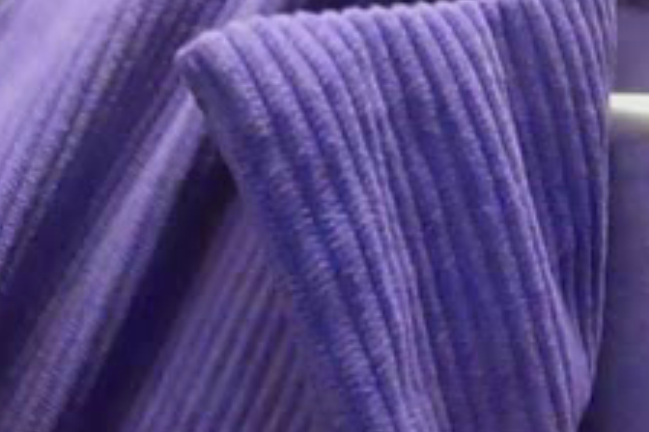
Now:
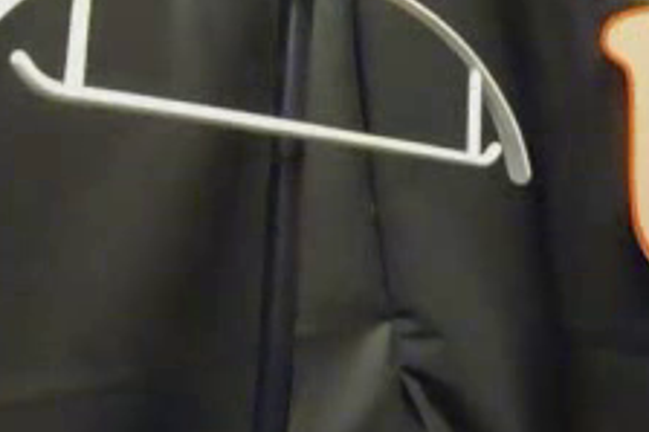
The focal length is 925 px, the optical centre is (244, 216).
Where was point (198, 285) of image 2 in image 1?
out of view
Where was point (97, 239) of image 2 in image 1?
hidden
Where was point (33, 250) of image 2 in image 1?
out of view
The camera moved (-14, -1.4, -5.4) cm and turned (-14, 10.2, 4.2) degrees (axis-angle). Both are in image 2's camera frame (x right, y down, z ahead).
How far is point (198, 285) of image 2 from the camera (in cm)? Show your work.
Match in image 1: out of view, so can't triangulate
Estimated depth ≈ 77.1 cm
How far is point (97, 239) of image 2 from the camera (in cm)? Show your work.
Match in image 1: hidden, so can't triangulate
Estimated depth ≈ 68.1 cm
